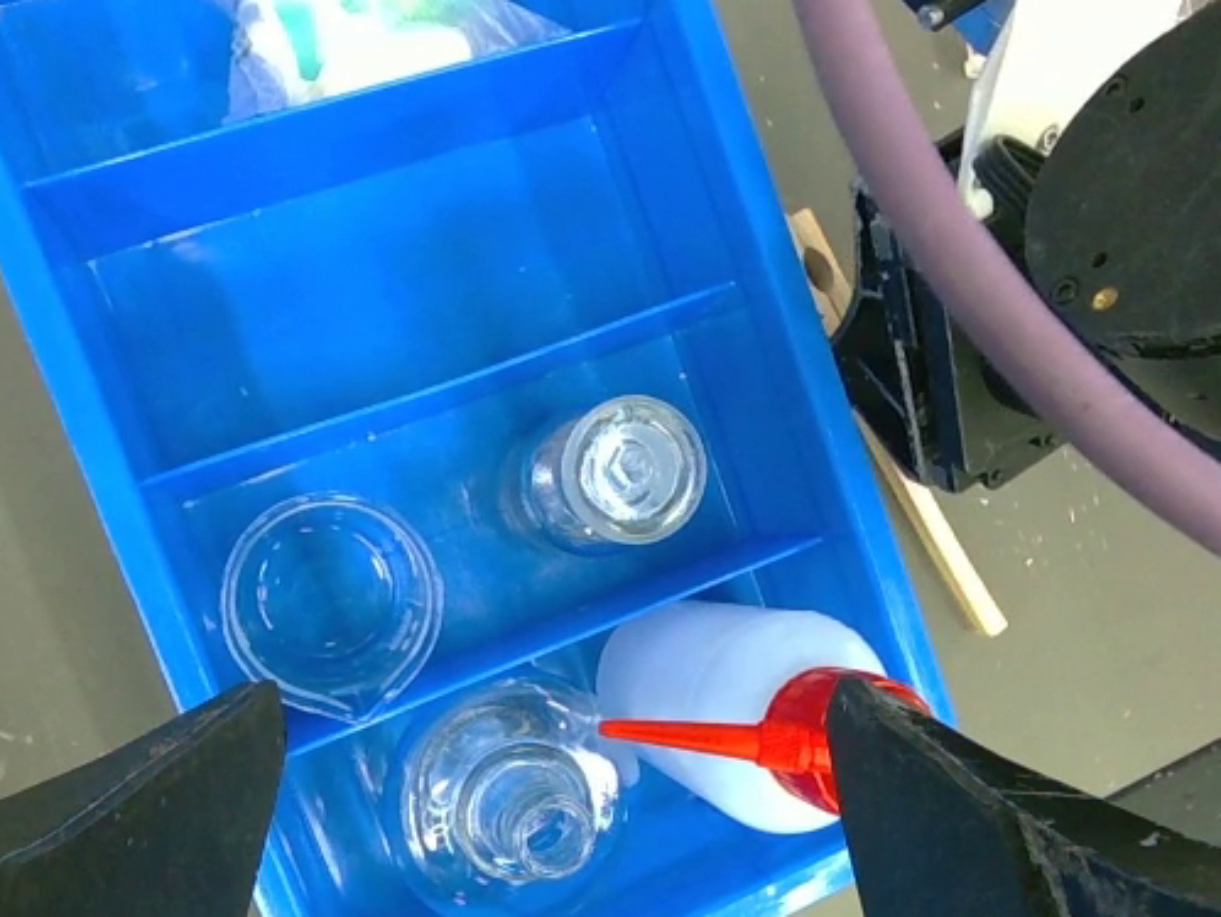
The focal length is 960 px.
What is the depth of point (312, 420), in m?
0.318
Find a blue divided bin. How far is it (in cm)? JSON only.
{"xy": [349, 292], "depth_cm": 32.1}
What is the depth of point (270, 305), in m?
0.315
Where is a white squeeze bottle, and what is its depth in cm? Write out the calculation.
Location: (741, 677)
Edge pixels: (692, 789), (808, 612)
Size in the image = sqrt((808 - 692)^2 + (789 - 612)^2) = 212 px
Actual size: about 5.7 cm
Distance = focal length * actual size / size in the image = 960 * 5.7 / 212 = 25.8 cm
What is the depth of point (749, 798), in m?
0.239
